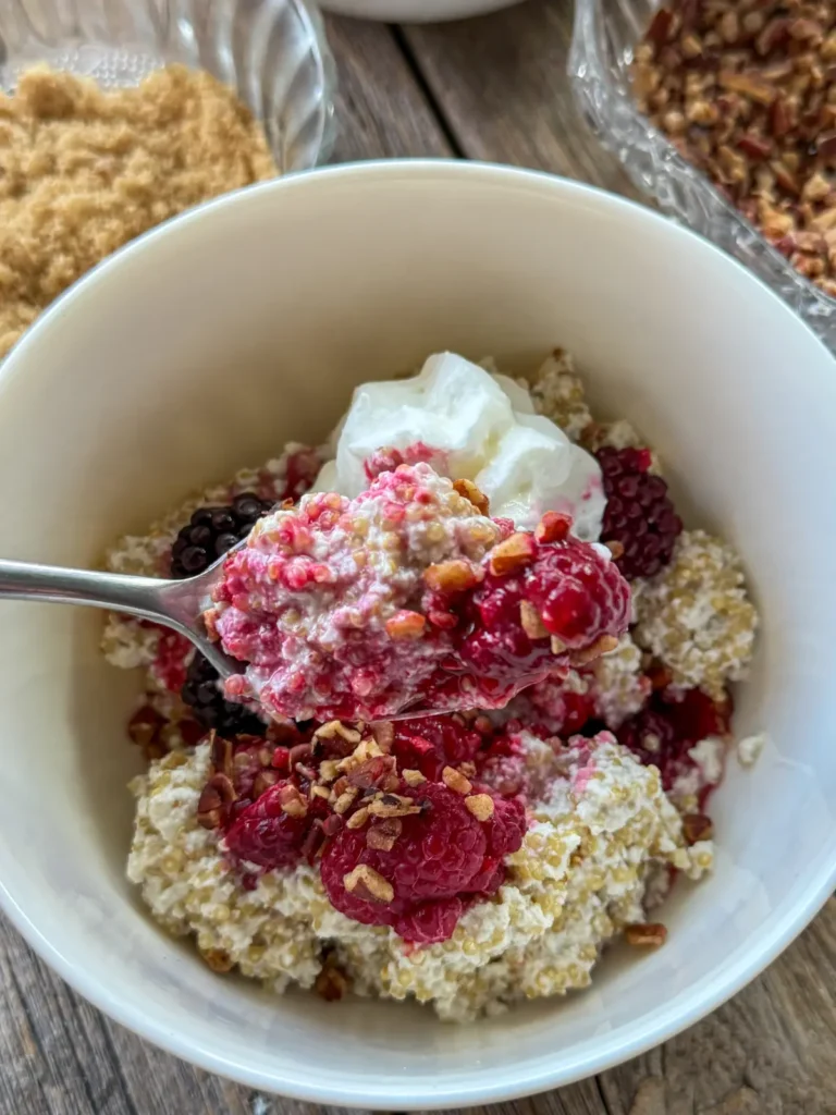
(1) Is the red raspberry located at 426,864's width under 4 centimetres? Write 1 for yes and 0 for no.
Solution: 1
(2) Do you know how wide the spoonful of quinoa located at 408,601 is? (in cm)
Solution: 3.2
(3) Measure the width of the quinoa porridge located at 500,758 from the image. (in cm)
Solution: 9.8
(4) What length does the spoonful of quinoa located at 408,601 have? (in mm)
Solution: 56
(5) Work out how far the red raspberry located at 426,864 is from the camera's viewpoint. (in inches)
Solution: 9.2
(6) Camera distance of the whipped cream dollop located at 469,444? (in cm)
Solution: 25.4
